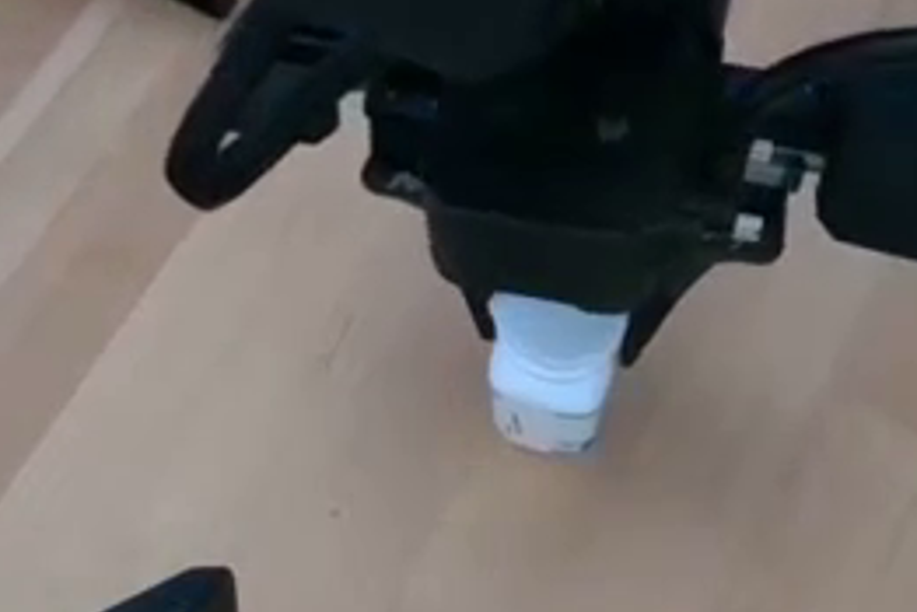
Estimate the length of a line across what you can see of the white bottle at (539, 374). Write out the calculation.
True size ≈ 3.7 cm
Edges: (492, 365), (611, 390)
Apparent size = √((611 - 492)² + (390 - 365)²) = 122 px
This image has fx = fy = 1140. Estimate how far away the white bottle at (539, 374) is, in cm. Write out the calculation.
Distance = focal length × true size / apparent size = 1140 × 3.7 / 122 = 34.6 cm
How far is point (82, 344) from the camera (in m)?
0.419
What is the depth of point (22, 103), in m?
0.449
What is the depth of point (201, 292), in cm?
42.3
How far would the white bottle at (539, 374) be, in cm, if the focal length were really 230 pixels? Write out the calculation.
Distance = focal length × true size / apparent size = 230 × 3.7 / 122 = 7.0 cm
